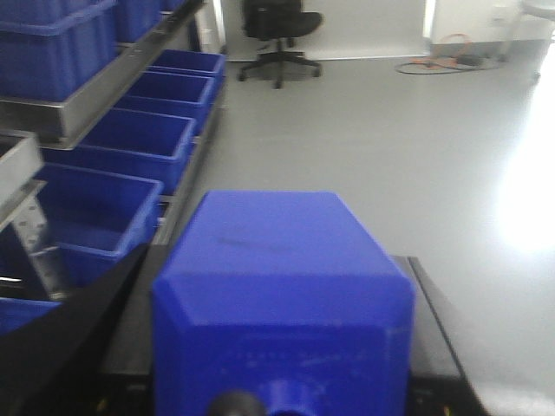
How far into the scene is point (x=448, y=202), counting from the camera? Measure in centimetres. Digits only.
183.4

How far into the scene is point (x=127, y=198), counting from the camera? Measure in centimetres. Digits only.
133.2

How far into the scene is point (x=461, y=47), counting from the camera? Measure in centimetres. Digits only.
340.6

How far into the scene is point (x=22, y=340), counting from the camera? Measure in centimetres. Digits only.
7.5

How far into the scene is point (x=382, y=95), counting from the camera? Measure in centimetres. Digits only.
289.8

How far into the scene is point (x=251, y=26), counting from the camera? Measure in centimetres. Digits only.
336.1

